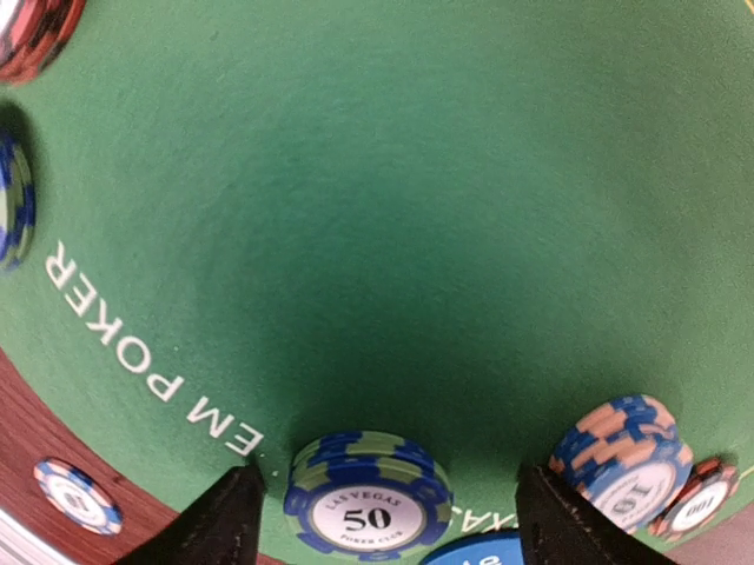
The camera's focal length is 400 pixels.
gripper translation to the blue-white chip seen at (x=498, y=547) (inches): right 1.4, down 1.2, back 0.1
